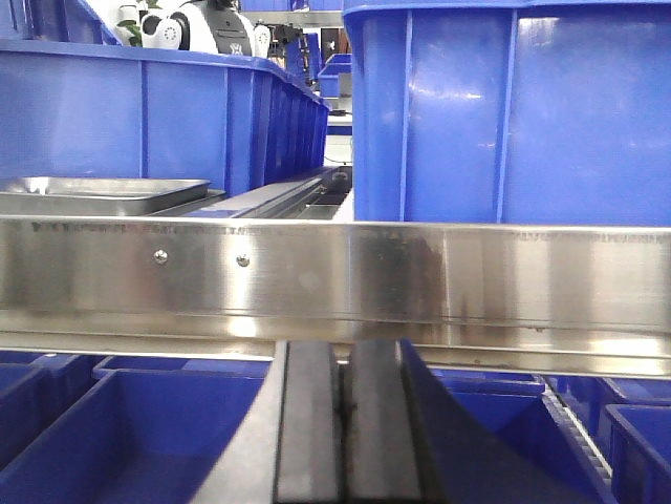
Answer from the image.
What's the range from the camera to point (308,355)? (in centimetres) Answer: Around 10.5 centimetres
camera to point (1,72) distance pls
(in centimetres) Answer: Around 58.2 centimetres
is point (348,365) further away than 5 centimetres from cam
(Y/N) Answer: Y
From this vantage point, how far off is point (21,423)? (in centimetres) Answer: Around 79.7 centimetres
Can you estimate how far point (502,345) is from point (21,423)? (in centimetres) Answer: Around 77.4 centimetres
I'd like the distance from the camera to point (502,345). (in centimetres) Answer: Around 34.4 centimetres
